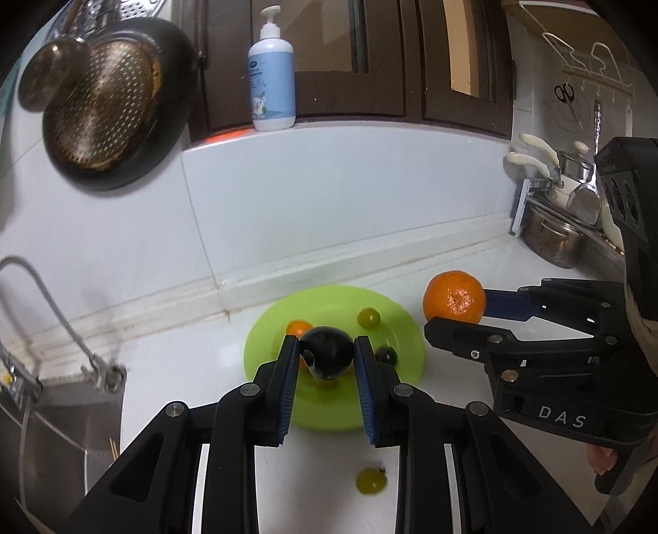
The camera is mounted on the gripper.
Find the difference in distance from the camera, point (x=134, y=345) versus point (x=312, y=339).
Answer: 20.1 centimeters
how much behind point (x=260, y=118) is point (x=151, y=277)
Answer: 4.1 centimeters
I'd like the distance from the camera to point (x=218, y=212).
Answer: 30.4 centimeters
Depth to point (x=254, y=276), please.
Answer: 37.6 centimeters
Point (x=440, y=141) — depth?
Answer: 35.9 centimeters
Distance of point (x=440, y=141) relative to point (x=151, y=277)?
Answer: 51.7 centimeters
